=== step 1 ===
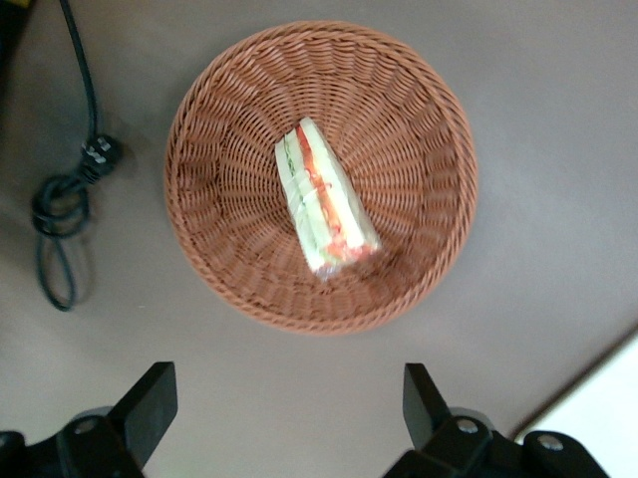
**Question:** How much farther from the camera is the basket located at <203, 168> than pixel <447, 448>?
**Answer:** around 299 mm

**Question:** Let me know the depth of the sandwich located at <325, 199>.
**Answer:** around 313 mm

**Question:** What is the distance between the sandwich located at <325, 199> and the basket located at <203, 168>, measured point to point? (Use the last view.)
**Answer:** around 153 mm

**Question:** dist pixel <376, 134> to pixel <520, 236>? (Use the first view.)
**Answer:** around 191 mm

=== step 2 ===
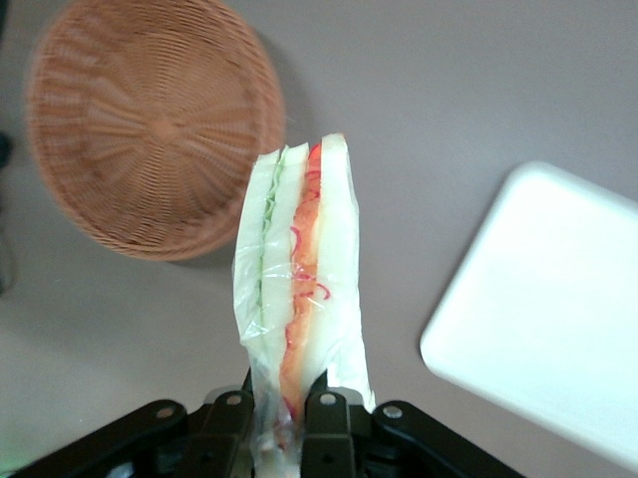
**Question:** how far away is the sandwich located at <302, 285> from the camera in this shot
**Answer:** around 134 mm

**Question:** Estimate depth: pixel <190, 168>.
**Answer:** around 456 mm

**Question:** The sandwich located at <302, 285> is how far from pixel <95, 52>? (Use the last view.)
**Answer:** around 454 mm

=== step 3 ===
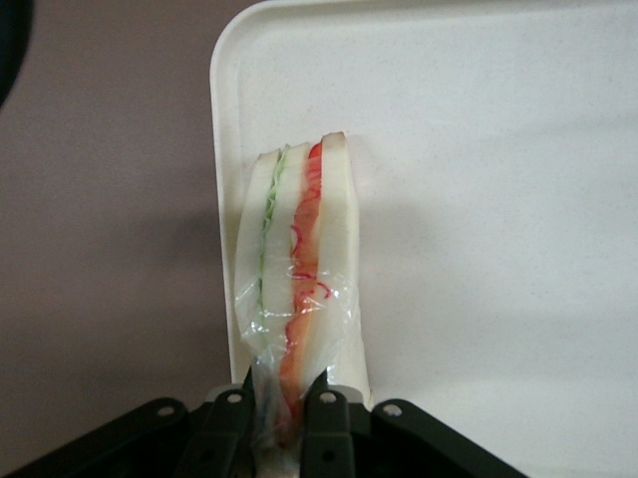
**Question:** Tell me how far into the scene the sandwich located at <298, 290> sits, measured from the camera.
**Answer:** around 133 mm

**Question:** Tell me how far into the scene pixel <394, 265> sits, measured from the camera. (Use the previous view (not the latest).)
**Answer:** around 463 mm

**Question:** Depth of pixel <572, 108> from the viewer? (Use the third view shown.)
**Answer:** around 183 mm

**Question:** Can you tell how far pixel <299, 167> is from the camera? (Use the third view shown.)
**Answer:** around 167 mm

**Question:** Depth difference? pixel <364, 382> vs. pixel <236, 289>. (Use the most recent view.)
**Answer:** around 73 mm

